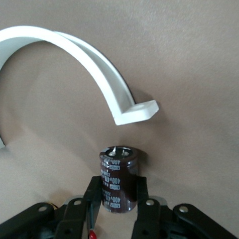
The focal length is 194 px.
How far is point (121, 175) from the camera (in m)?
0.138
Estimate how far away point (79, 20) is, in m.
0.144
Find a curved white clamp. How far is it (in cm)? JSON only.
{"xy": [96, 67], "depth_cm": 12.5}
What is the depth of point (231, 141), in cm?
13.6
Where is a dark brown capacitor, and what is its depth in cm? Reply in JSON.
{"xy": [118, 178], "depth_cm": 13.8}
